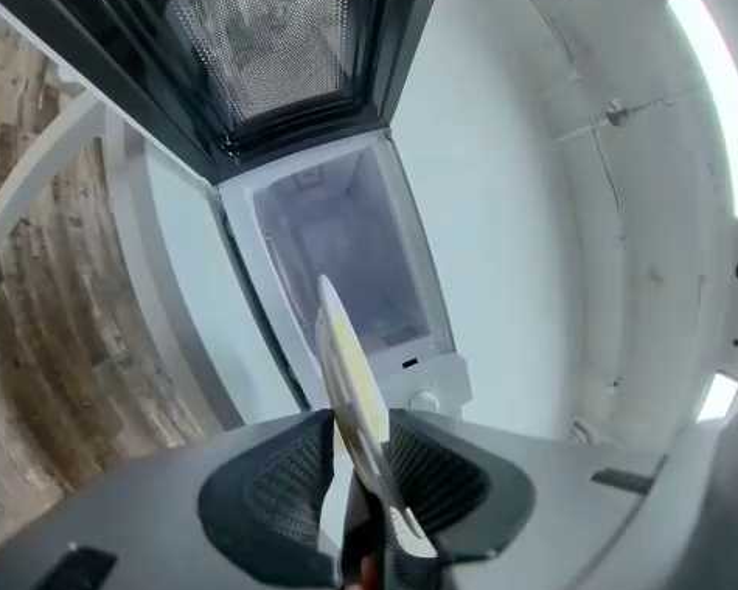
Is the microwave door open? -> Yes, the microwave door is open.
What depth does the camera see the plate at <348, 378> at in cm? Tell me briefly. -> Estimated at 10.9 centimeters.
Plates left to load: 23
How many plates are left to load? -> There are 23 plates left to load.
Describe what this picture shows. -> A gripper holds a plate on its edge in front of an open, empty microwave on a white surface.
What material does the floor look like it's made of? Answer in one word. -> Wood
